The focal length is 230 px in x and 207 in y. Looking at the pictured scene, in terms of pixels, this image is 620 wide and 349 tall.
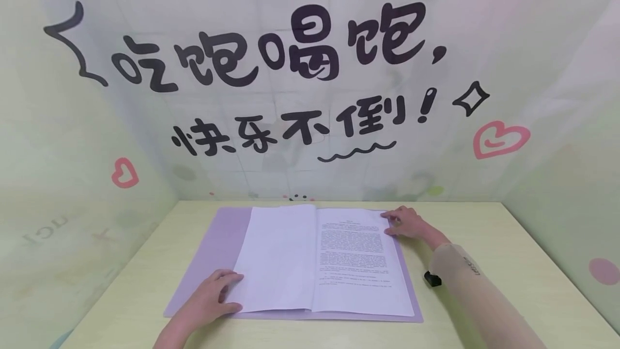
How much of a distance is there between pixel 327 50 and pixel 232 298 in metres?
0.579

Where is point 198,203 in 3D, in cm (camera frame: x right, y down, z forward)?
(-37.3, 10.6, 72.3)

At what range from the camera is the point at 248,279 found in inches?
20.34

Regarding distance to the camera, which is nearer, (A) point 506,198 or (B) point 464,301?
(B) point 464,301

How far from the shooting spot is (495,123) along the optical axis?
0.541 metres

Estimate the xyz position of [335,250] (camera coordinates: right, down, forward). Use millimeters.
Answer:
(42, 208, 561)

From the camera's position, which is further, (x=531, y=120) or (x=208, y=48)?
(x=531, y=120)

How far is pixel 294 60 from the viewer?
451 mm

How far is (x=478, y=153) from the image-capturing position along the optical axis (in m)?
0.586

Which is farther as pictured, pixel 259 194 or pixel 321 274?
pixel 259 194

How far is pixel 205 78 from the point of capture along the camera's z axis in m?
0.467

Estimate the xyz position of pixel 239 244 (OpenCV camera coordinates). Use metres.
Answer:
(-0.201, 0.201, 0.590)

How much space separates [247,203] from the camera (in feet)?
2.323

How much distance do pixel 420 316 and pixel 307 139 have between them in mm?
472

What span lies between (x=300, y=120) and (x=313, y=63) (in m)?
0.134

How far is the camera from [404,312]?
0.447 meters

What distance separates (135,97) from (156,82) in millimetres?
73

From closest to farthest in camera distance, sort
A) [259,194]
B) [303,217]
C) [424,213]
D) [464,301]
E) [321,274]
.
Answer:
[464,301], [321,274], [303,217], [259,194], [424,213]

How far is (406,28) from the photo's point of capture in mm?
416

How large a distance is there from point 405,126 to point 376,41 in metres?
0.218

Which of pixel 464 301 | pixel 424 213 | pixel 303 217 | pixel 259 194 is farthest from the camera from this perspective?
pixel 424 213

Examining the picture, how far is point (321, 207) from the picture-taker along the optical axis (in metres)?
0.677

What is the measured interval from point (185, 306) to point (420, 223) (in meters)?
0.488
